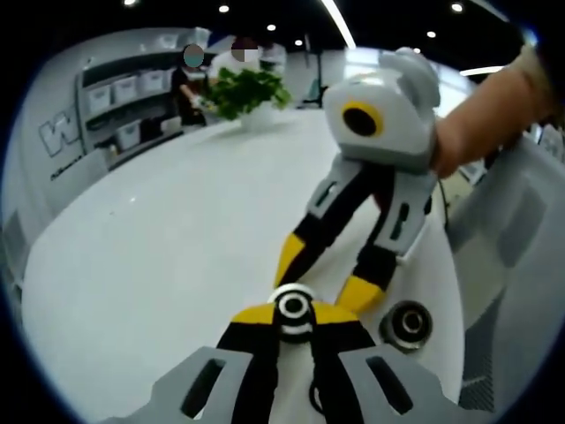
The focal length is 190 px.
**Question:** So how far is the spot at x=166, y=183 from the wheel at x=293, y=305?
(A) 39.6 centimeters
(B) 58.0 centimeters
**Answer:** (A)

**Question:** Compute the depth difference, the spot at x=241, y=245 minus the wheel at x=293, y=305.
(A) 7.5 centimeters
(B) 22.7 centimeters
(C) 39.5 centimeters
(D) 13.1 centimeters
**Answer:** (A)

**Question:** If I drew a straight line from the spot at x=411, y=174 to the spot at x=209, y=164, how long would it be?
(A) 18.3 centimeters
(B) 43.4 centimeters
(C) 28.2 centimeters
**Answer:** (B)

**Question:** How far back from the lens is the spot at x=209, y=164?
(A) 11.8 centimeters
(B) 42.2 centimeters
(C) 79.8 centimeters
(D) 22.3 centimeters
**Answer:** (B)

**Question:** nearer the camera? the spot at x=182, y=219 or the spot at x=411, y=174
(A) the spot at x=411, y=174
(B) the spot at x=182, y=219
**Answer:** (A)

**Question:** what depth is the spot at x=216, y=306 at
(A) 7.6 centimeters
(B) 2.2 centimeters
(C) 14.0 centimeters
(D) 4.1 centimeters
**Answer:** (C)

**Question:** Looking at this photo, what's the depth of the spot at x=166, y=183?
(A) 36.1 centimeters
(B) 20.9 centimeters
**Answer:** (A)

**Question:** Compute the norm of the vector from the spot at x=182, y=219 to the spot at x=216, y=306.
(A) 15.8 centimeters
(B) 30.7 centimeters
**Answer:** (A)

